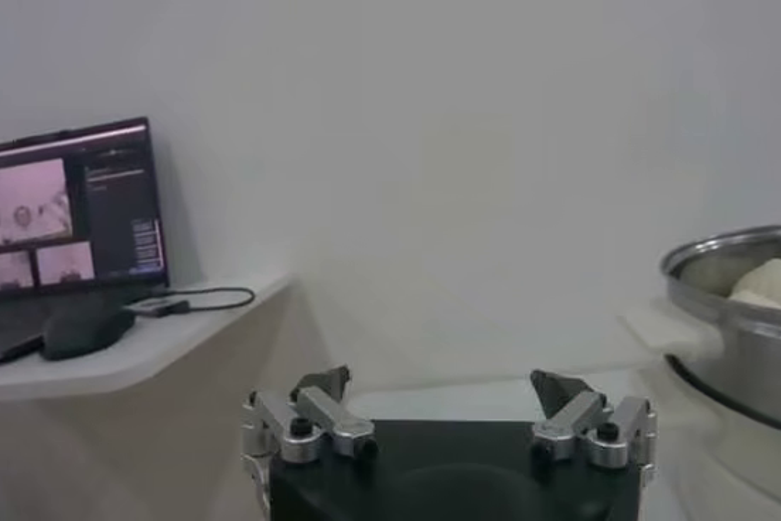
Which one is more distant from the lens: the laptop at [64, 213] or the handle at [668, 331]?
The laptop is the more distant one.
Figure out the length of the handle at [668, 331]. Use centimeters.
It measures roughly 6.8 cm.
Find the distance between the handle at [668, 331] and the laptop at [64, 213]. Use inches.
Looks like 32.7 in.
